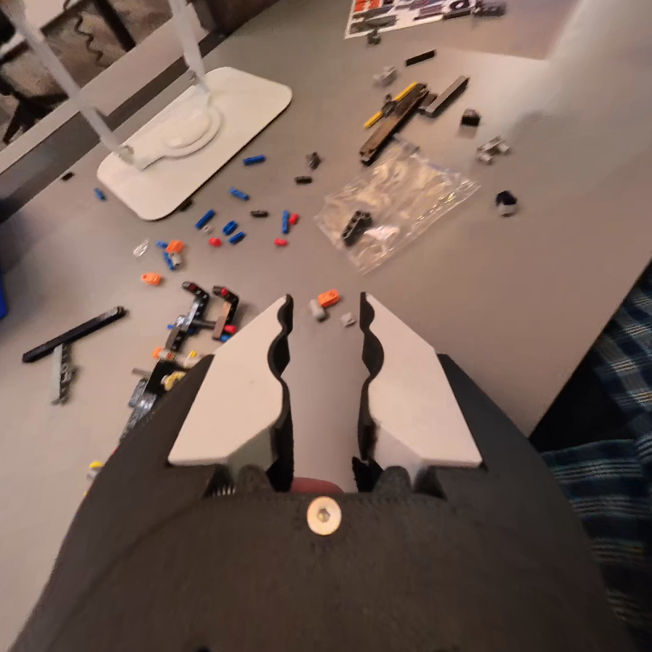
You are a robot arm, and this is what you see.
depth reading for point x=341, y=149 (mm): 270
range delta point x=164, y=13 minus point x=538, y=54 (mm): 2087
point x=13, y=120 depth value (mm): 1754
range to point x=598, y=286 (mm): 173
